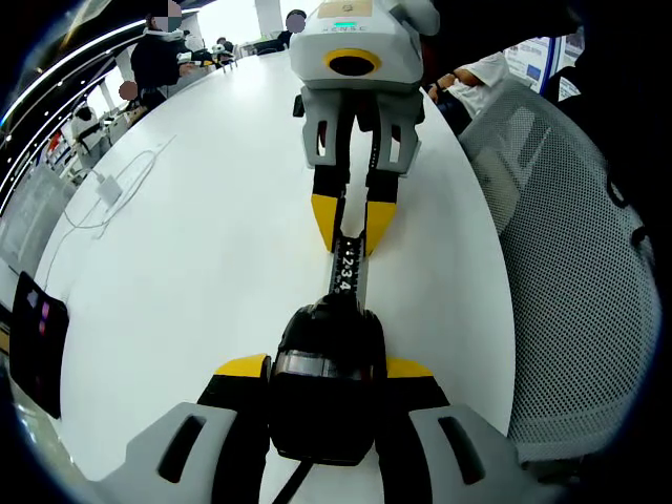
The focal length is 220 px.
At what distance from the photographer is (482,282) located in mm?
168

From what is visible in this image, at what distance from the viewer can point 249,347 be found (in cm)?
15.4

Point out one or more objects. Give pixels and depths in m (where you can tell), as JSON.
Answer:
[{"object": "case", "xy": [328, 372], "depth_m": 0.073}, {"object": "mesh chair", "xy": [578, 264]}]

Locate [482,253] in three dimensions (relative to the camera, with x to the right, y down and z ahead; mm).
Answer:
(148, -3, 182)

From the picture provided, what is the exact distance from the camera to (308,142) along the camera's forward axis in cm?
15.2

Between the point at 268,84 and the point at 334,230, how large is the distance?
611 millimetres

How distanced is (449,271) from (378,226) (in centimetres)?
7.8

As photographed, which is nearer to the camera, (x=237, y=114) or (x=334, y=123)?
(x=334, y=123)

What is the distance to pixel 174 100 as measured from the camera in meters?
0.656

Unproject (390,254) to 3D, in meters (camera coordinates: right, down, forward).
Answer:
(0.051, -0.002, 0.188)

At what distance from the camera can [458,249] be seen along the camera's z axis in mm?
186

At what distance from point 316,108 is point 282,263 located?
12.9 cm

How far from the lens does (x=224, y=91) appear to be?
0.527 meters

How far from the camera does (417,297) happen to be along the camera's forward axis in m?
0.168

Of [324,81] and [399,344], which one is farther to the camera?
[399,344]

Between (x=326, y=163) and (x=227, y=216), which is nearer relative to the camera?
(x=326, y=163)

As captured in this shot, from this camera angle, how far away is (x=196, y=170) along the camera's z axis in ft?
0.910

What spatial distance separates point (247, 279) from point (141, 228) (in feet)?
0.685
